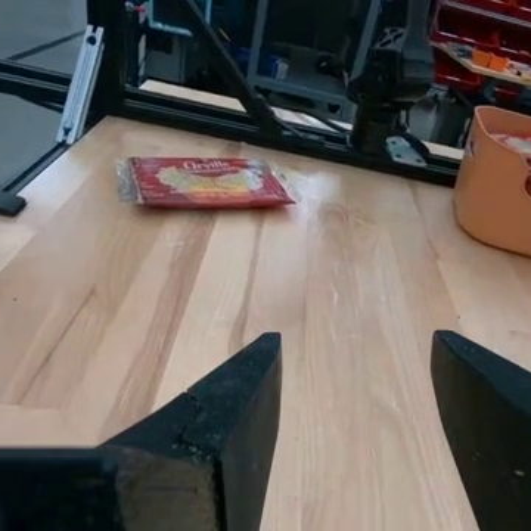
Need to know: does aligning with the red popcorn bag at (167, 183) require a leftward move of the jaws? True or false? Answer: True.
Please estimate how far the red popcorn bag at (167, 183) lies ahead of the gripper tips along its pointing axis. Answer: 0.377 m.
